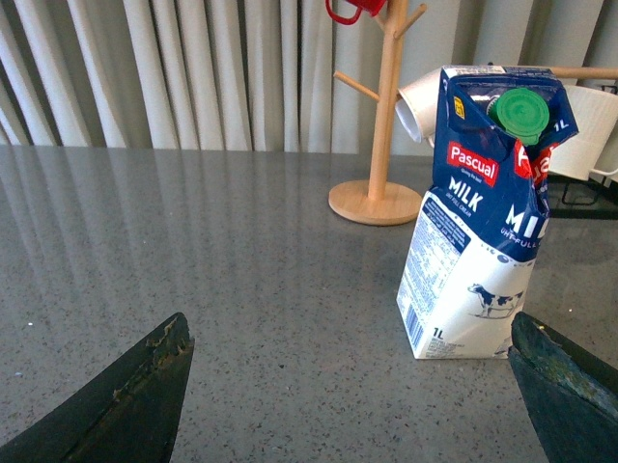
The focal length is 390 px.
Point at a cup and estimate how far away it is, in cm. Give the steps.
Location: (595, 106)
Endpoints: (580, 178), (597, 89)
Span in pixels = √((597 - 580)² + (178 - 89)²) = 91 px
Actual span ≈ 9.9 cm
Distance = focal length · actual span / span in pixels = 390 · 9.9 / 91 = 42.4 cm
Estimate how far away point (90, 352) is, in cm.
28.6
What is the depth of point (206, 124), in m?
0.699
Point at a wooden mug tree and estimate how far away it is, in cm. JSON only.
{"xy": [374, 202], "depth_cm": 50.8}
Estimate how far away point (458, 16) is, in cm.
60.1
